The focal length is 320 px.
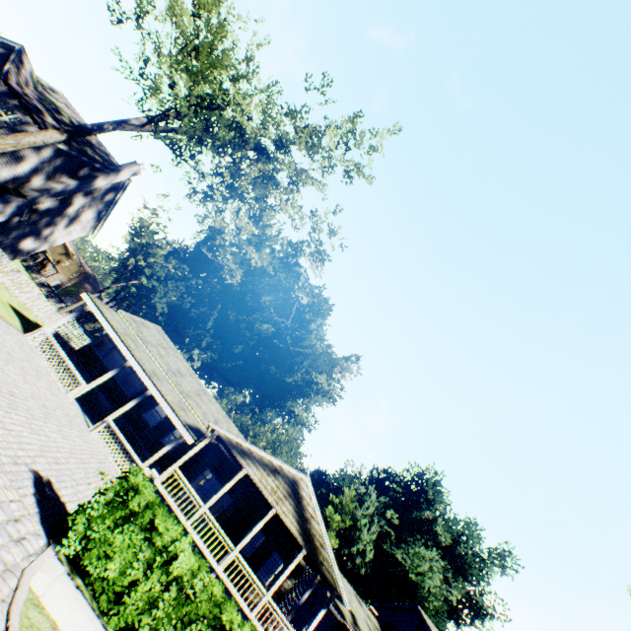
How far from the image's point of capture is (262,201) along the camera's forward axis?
2122 centimetres

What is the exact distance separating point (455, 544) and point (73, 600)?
55455 millimetres

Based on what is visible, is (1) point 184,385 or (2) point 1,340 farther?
(1) point 184,385

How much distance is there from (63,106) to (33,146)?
706 inches

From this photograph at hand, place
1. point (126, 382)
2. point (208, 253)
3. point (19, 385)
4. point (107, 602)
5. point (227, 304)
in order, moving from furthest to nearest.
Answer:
point (227, 304)
point (208, 253)
point (126, 382)
point (19, 385)
point (107, 602)

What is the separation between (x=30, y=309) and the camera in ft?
74.5

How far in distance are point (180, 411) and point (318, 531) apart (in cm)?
990

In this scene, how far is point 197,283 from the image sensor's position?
156ft

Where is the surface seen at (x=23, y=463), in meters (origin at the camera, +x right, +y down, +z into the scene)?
(-6.83, 3.46, 7.37)

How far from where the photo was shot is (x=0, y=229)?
76.9 feet

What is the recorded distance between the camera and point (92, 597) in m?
6.12

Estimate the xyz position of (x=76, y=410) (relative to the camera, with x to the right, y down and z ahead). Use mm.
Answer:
(-11870, 4724, 15664)

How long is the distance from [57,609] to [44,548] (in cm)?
139

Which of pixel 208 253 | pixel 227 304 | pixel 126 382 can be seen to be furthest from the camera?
pixel 227 304

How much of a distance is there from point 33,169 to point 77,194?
3727mm

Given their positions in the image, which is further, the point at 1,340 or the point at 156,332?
the point at 156,332

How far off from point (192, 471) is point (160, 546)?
14004 millimetres

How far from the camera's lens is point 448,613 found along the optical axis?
38.6 m

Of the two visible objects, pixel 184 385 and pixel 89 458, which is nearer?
pixel 89 458

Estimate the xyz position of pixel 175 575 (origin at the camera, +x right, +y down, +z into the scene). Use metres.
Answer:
(-2.94, 5.44, 6.61)

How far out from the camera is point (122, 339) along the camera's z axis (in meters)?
17.2

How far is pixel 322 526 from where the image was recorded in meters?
16.4

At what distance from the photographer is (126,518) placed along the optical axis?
6738 millimetres
